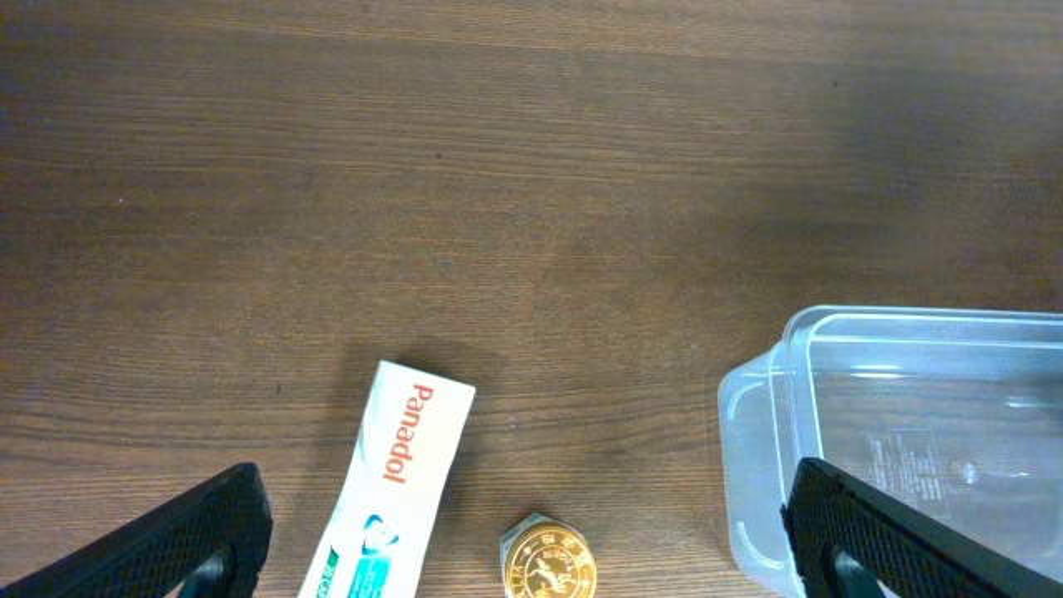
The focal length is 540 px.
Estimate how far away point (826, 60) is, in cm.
40.5
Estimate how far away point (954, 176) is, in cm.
38.3
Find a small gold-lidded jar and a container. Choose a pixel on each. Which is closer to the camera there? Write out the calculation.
Small gold-lidded jar: at (548, 558), depth ≈ 22.9 cm
Container: at (909, 392), depth ≈ 32.4 cm
Compare the depths: 22.9 < 32.4
Answer: small gold-lidded jar
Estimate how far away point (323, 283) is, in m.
0.310
